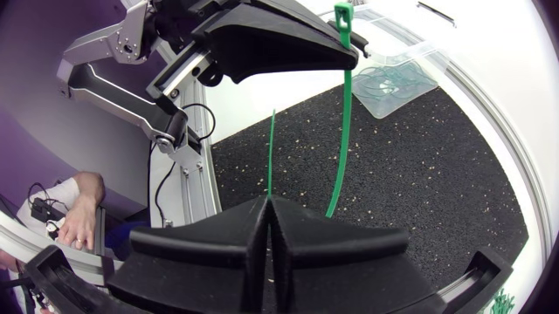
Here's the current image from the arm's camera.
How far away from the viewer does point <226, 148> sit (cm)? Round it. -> Approx. 45 cm
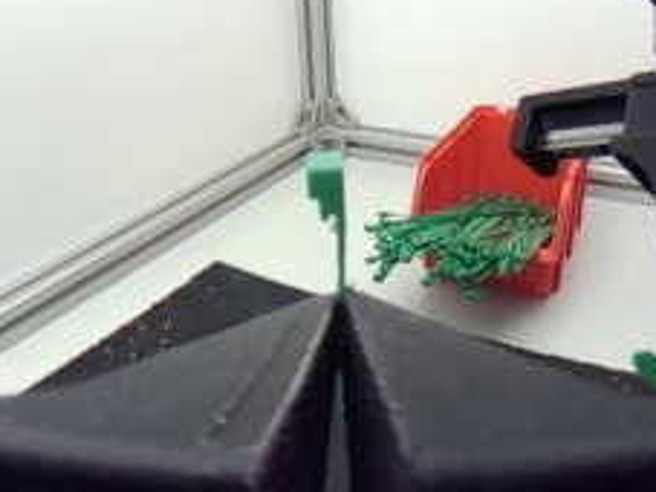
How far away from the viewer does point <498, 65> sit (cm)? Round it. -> Approx. 83 cm
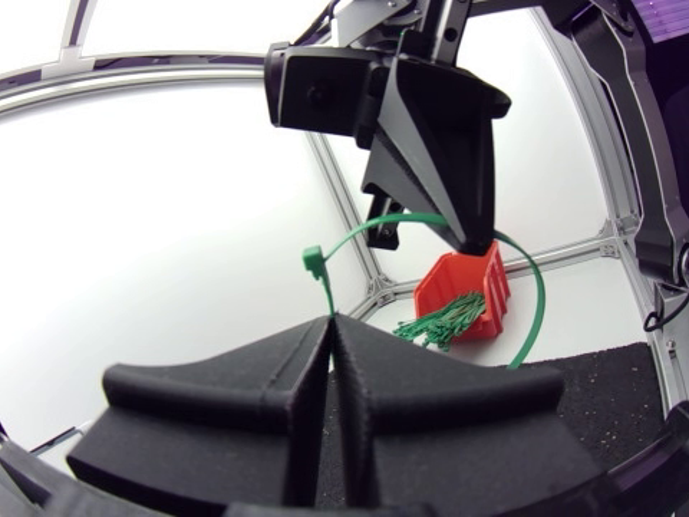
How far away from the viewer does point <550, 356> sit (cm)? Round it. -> Approx. 41 cm
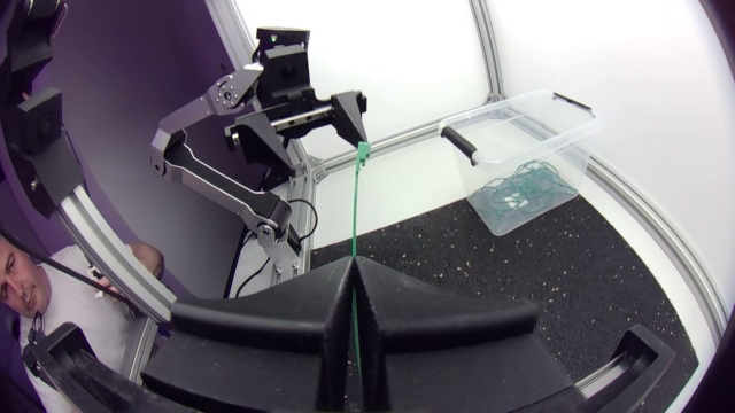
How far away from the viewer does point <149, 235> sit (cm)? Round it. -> Approx. 117 cm
